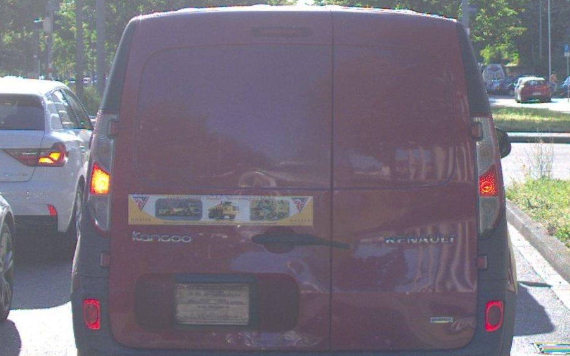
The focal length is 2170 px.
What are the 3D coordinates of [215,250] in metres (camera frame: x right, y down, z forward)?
(-0.26, 0.27, 8.25)

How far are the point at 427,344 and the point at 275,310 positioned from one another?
1.95ft

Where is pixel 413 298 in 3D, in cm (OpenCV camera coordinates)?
(49, 45, 824)

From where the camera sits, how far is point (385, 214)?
27.0 ft

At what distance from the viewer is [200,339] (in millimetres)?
8260

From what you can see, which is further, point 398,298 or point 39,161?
point 39,161

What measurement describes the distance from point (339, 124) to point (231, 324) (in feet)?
2.81

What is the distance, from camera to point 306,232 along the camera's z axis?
8.21 meters

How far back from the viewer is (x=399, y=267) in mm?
8234

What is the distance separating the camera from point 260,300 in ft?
27.0

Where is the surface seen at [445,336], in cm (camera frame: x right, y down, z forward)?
(61, 60, 823)

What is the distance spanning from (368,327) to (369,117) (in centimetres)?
79

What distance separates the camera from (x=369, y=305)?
8.23m

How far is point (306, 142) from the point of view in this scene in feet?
27.0

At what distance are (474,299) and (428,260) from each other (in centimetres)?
23

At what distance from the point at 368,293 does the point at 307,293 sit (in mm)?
229

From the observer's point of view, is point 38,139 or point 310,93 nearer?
point 310,93

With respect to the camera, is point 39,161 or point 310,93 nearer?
point 310,93

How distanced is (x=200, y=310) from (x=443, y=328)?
3.05 ft

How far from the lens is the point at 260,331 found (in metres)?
8.23

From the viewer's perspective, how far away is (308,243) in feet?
26.8
